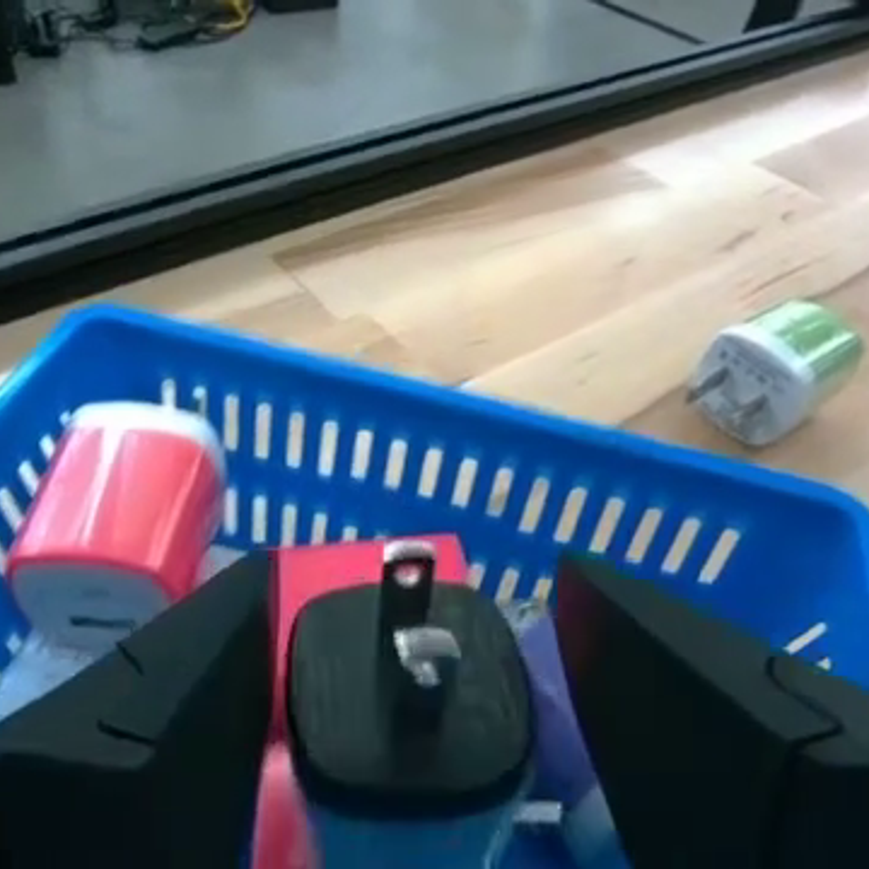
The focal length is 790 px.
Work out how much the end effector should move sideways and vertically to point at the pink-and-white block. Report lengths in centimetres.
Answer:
Left 4.9 centimetres / up 0.1 centimetres
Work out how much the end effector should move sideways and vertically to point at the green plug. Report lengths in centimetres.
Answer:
Right 10.2 centimetres / up 0.4 centimetres
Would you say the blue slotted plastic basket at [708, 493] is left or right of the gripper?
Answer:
Right
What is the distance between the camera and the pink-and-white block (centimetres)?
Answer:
Approx. 12.4 centimetres
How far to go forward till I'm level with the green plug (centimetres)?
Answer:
Approx. 10.6 centimetres
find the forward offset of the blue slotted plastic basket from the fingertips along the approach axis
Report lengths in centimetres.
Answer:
Approx. 3.2 centimetres
